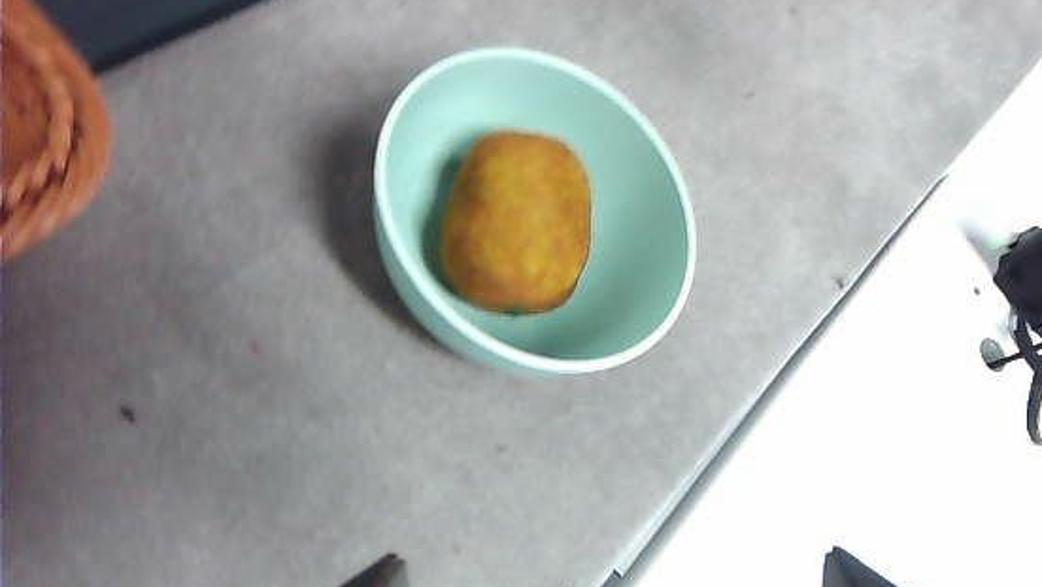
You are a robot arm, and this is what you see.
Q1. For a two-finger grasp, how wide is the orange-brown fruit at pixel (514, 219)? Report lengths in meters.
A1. 0.055 m

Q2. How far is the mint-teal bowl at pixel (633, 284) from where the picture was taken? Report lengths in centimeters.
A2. 33.5 cm

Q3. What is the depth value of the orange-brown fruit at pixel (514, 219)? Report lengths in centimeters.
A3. 30.3 cm

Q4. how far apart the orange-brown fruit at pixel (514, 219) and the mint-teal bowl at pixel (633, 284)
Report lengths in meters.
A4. 0.057 m

